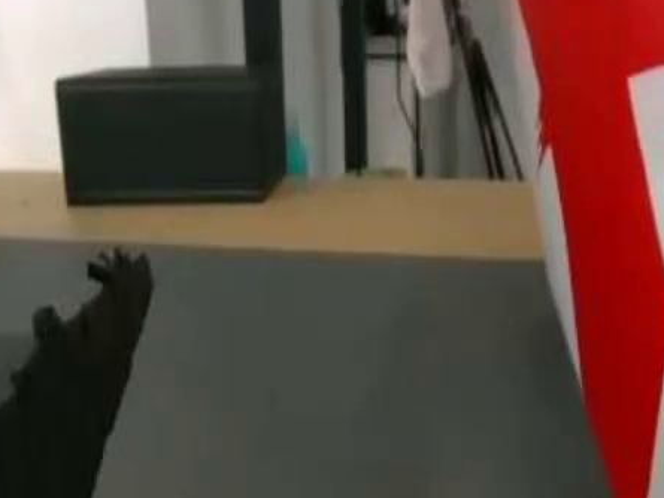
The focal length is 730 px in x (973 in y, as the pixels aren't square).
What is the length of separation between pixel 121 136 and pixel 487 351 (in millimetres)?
458

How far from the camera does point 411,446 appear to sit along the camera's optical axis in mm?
331

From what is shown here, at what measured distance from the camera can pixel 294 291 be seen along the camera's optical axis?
0.511 metres

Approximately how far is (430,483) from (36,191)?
0.660 meters

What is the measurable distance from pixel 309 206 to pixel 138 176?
174 millimetres

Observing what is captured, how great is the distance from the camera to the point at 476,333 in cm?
43.6

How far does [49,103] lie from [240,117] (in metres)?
0.333

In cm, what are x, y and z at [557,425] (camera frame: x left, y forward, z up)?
(-10.7, 34.0, -6.3)

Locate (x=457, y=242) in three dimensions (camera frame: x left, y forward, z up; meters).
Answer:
(-0.103, 0.598, 0.004)

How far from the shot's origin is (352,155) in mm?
1546

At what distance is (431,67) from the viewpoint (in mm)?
295

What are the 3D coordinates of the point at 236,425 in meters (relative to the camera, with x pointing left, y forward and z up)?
(0.046, 0.355, -0.064)

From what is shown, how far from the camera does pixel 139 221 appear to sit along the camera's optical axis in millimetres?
691

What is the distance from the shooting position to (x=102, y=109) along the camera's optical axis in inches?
28.99

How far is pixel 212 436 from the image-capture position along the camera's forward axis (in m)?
0.348

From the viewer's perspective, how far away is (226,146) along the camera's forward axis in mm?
728

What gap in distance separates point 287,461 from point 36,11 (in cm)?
73.0

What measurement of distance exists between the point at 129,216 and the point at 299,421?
411 mm
